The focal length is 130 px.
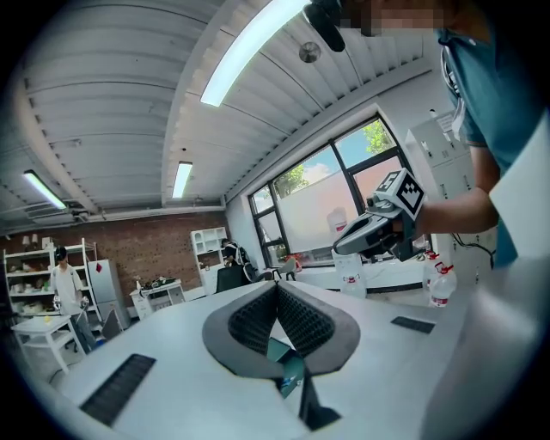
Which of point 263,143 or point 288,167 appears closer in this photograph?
point 263,143

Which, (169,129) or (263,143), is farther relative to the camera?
(263,143)

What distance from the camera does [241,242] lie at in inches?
163.25

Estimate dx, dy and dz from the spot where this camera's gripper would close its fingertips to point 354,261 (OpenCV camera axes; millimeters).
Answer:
(1083, 560, 1512)

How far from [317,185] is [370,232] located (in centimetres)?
270.3

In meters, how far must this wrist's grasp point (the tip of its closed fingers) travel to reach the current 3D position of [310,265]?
3.152

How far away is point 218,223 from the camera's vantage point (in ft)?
14.320

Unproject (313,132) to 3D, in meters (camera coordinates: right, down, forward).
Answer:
(0.674, -1.597, 2.115)

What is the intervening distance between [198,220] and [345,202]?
4.237 meters

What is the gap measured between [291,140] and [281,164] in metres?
0.584

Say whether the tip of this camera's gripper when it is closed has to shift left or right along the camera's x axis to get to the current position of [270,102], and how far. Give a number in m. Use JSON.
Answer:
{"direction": "left", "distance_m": 0.107}

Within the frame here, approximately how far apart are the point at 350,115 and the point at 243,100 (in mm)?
1706

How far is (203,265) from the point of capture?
140.13 inches

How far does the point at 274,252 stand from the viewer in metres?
3.790

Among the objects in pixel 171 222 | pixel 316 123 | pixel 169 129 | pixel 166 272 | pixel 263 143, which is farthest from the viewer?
pixel 171 222

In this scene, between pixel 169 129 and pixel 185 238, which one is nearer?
pixel 169 129

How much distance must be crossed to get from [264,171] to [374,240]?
317.9 centimetres

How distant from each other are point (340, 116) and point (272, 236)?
327.3 cm

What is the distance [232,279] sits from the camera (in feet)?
5.735

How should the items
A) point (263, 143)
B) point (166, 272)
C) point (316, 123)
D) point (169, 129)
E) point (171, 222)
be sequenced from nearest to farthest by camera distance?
point (169, 129), point (316, 123), point (263, 143), point (166, 272), point (171, 222)

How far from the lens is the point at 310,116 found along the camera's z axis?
6.447ft

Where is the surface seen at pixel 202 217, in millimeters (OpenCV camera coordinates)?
(-2509, -16, 4009)

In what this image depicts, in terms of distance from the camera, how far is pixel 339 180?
2.371 metres

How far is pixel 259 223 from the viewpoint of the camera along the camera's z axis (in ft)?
13.300

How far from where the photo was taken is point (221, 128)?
172.2 cm

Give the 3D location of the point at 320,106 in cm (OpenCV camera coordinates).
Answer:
(73.4, -191.9, 174.4)

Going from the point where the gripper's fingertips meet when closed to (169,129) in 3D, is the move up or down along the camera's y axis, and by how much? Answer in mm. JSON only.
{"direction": "up", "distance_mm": 1171}
